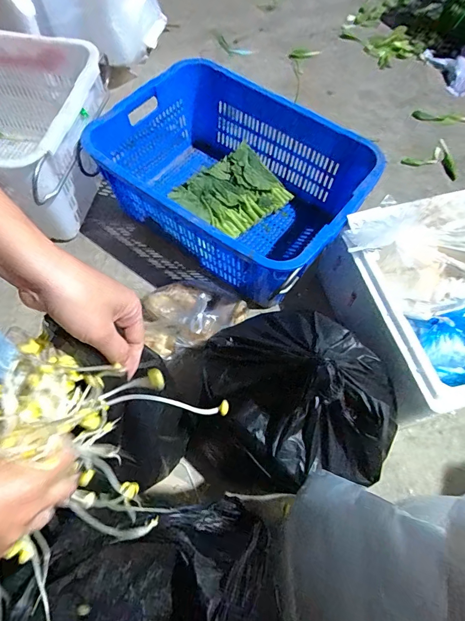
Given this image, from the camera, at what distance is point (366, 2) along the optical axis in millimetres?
1376

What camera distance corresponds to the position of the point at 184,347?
2.640 feet

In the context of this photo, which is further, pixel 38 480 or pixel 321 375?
pixel 321 375

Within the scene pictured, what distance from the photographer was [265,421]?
59.0 centimetres

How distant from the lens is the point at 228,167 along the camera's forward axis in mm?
930

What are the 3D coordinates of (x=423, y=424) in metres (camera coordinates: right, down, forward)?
(0.405, 0.241, 0.792)

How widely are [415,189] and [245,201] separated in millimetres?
532

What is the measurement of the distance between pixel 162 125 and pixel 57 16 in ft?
1.364

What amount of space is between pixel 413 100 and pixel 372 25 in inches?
15.96

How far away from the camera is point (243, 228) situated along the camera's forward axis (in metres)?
0.949

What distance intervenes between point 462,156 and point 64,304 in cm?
132.3

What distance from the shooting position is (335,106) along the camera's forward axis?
4.170ft

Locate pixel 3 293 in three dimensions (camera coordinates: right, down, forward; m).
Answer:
(-0.542, -0.041, 0.885)

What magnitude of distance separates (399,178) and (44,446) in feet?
3.715

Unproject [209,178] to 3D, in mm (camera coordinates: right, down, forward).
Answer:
(-57, -326, 925)

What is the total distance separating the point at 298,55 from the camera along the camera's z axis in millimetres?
1337

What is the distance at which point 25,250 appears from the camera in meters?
0.264

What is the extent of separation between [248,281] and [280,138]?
0.402m

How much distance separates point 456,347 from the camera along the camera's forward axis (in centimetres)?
71.6

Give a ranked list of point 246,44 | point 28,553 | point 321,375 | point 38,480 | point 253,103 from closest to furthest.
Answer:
point 38,480 → point 28,553 → point 321,375 → point 253,103 → point 246,44

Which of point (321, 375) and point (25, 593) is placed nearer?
point (25, 593)

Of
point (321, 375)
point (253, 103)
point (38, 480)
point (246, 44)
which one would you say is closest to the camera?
point (38, 480)

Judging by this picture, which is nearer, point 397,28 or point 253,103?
point 253,103
